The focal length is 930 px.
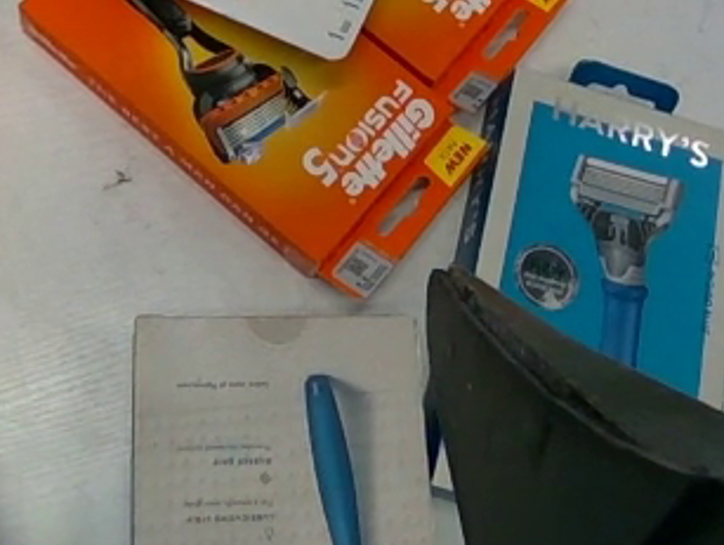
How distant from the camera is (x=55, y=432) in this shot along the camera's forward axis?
36.7 cm

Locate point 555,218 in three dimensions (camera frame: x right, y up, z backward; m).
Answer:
(0.081, 0.024, -0.407)

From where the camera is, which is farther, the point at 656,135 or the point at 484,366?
the point at 656,135

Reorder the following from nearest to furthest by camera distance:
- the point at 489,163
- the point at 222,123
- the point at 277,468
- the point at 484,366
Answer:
the point at 484,366 < the point at 277,468 < the point at 222,123 < the point at 489,163

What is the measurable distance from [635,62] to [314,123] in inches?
7.16

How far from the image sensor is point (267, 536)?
34.6 cm

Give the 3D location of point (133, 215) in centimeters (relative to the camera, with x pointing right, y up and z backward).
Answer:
(-10.0, 2.4, -39.6)

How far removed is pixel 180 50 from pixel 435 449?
0.645 ft

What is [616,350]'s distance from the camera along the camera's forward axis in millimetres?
399

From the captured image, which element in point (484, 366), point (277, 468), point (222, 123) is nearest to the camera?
point (484, 366)

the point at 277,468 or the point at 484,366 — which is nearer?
the point at 484,366

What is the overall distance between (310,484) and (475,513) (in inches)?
9.20

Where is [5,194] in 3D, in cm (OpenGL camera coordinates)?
(-15.3, 3.3, -38.4)

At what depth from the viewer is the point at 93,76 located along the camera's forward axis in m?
0.386

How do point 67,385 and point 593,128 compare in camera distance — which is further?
point 593,128

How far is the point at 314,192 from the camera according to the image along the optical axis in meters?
0.393

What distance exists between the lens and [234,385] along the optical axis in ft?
1.168

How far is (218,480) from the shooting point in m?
0.346

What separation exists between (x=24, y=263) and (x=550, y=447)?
32.6 centimetres

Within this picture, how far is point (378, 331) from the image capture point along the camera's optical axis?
0.376 meters

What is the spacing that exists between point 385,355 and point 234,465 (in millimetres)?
73

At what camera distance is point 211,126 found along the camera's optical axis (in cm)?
38.8

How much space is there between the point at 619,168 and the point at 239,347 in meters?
0.186
